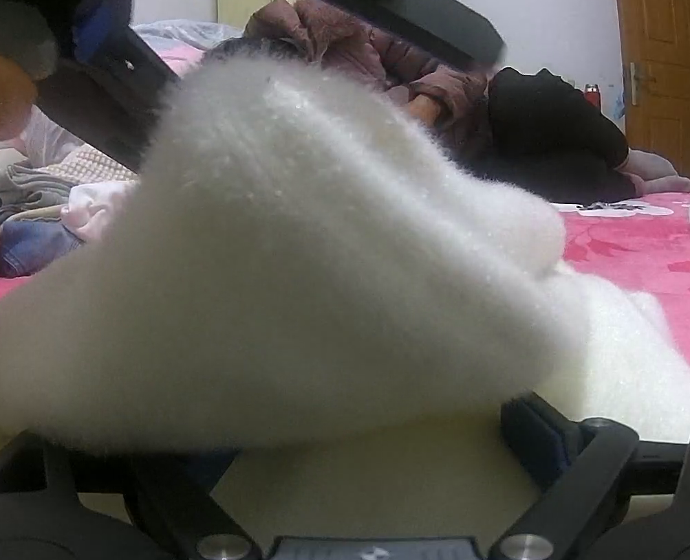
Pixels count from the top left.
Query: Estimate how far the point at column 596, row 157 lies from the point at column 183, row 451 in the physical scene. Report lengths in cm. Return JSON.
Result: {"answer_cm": 93.9}
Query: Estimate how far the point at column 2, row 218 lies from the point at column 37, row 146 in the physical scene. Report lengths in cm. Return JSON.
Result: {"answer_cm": 59.0}
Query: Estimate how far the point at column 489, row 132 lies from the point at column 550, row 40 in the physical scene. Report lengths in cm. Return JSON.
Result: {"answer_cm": 182.0}
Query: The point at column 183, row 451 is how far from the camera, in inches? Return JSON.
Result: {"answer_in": 3.1}
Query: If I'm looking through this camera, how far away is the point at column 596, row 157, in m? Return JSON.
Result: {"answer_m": 0.843}
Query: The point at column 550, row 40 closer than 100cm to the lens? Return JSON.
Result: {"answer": false}
